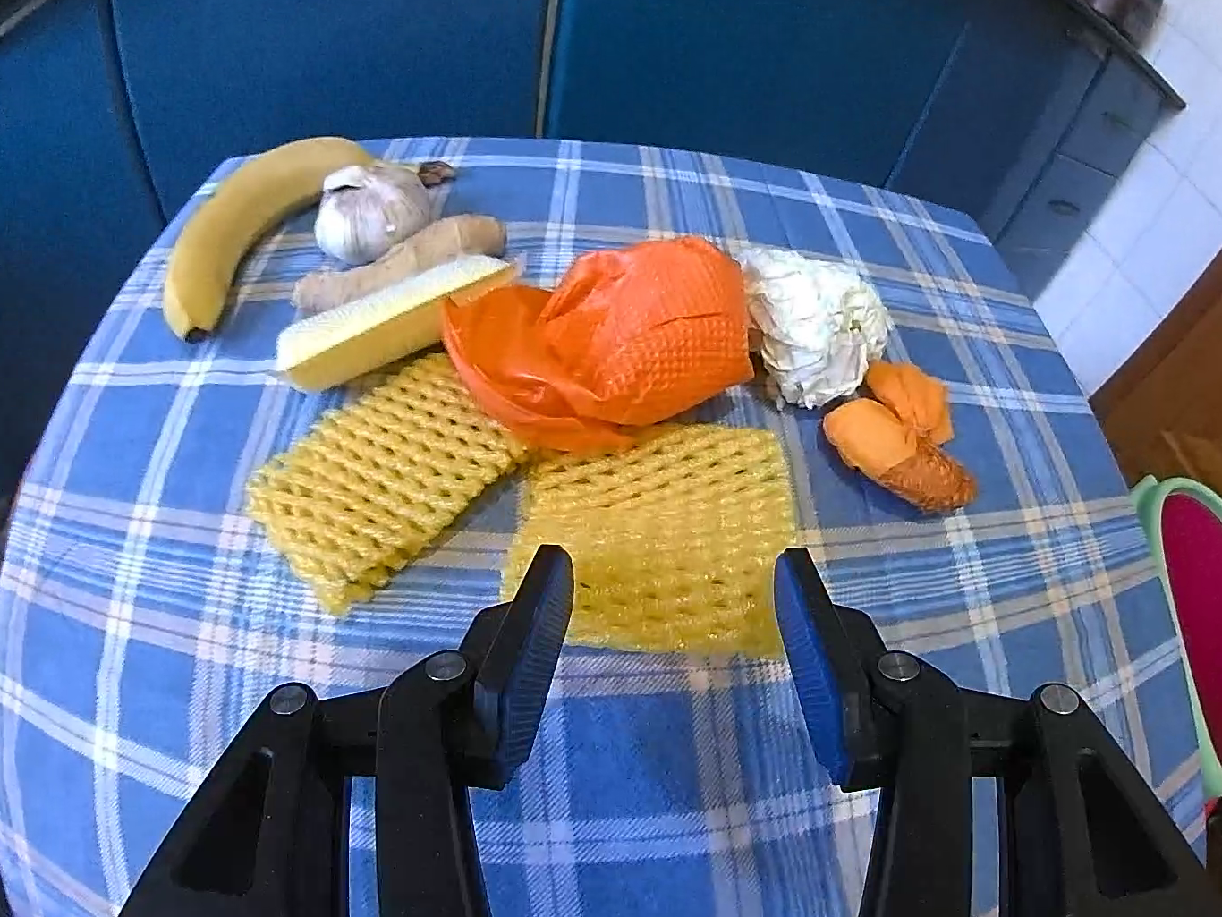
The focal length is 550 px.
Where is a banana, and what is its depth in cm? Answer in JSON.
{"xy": [234, 227], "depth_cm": 18.3}
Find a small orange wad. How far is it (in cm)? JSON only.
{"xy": [904, 442], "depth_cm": 17.8}
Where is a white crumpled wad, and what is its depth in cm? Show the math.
Position in the image: (815, 325)
Edges: (803, 256), (840, 397)
Size in pixels = sqrt((840 - 803)^2 + (397 - 256)^2) = 146 px
True size: about 5.3 cm
Distance = focal length * true size / size in pixels = 550 * 5.3 / 146 = 20.0 cm
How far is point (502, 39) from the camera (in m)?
0.356
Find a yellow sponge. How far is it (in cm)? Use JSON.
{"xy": [396, 319], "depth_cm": 15.2}
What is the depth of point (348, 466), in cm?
14.5
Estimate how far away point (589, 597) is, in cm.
13.8
